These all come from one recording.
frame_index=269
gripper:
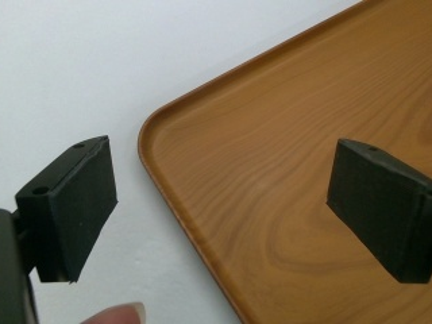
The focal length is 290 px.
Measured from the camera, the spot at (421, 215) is 0.075m away.
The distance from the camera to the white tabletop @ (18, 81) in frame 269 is 0.237m.
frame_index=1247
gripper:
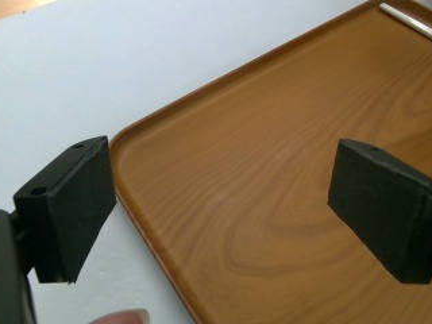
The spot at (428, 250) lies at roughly 0.076m from the camera.
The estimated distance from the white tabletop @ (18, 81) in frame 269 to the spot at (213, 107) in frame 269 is 0.166m.
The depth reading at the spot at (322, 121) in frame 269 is 0.224m.
